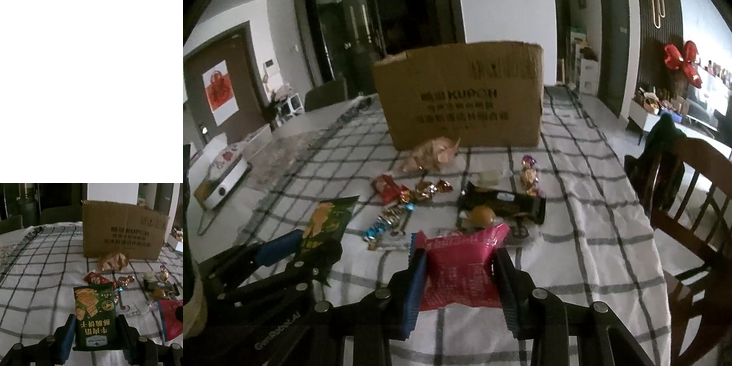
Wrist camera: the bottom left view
Work out whether the green cracker packet at (94, 316) or the checked tablecloth at (22, 291) is the more distant one. Reply in plain English. The checked tablecloth sits farther back.
Does the green cracker packet at (94, 316) measure less than 0.7 in from side to side? no
